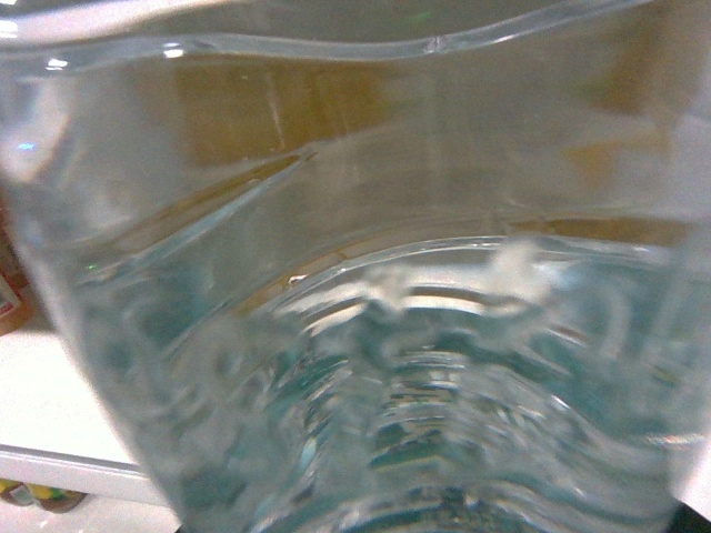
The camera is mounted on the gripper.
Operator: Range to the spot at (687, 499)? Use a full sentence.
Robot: The camera is separated from the spot at (687, 499) by 17.8 centimetres.
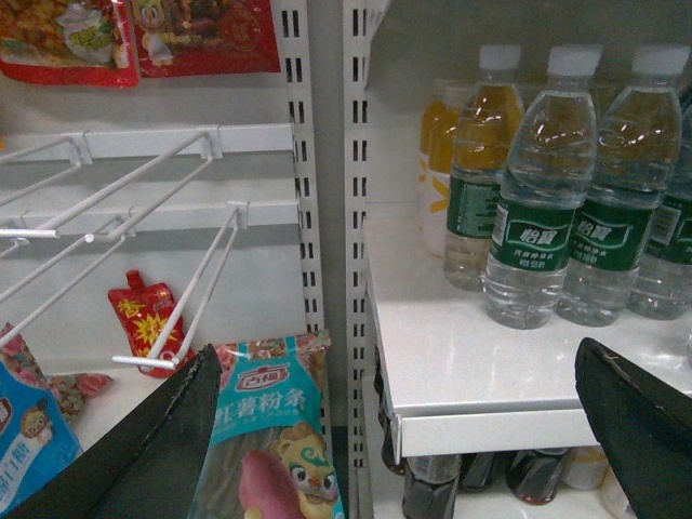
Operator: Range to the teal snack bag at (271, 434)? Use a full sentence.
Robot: The camera is separated from the teal snack bag at (271, 434) by 52.1 centimetres.
